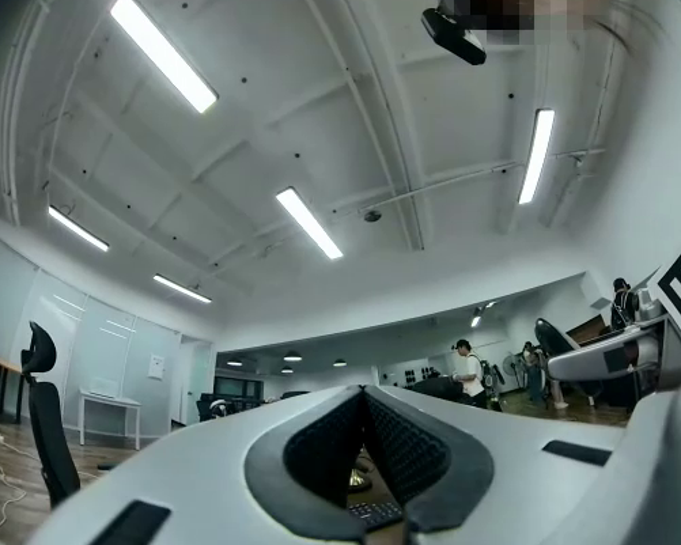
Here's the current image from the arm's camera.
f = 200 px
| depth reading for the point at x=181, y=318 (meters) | 4.4 |
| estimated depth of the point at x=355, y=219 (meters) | 3.4 |
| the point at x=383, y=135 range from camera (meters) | 2.1 |
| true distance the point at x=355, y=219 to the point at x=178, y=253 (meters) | 3.7 |
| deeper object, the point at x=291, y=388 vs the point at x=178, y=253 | point at x=291, y=388 |
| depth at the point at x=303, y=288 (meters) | 4.6 |
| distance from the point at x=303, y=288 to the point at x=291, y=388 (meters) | 3.1 |
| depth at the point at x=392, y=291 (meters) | 3.6 |
